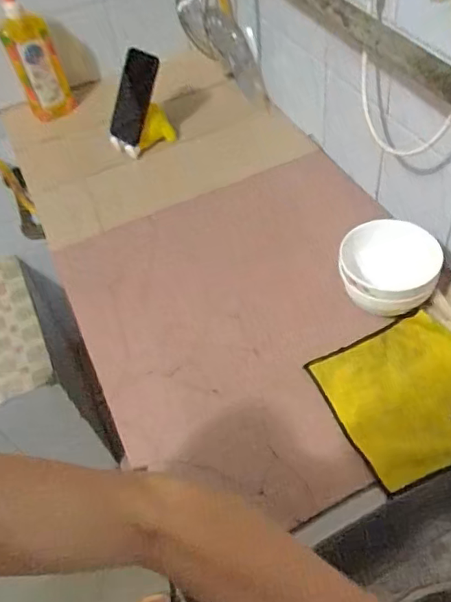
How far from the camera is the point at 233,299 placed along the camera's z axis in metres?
0.701

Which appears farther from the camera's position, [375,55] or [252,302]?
[252,302]

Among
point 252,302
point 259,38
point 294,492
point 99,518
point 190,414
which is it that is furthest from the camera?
point 259,38

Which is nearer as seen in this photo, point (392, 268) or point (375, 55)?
point (375, 55)

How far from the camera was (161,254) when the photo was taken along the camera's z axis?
0.783 meters

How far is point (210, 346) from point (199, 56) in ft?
2.181

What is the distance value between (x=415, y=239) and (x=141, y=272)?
38.7cm

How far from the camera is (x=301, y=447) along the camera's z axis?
55.8 cm

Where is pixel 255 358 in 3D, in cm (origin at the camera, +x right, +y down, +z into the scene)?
(3.6, 6.8, 63.7)

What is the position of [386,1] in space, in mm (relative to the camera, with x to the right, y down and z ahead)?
(181, -335, 588)

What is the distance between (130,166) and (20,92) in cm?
28.1

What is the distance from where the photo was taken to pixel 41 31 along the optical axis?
3.021 ft

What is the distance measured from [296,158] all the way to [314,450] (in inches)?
20.49

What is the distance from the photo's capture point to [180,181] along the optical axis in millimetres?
912

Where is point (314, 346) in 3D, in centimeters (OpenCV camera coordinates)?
(10.5, 5.3, 63.0)

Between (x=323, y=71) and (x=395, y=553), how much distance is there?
65.7 centimetres

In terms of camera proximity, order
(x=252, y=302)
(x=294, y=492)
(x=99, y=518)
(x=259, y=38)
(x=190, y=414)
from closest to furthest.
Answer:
(x=99, y=518), (x=294, y=492), (x=190, y=414), (x=252, y=302), (x=259, y=38)

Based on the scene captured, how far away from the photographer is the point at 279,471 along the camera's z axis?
54.4 cm

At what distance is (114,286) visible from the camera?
0.761 meters

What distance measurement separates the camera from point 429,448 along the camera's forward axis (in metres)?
0.544

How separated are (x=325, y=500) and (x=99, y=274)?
0.441 meters

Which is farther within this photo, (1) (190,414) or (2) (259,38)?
(2) (259,38)

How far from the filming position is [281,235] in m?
0.763
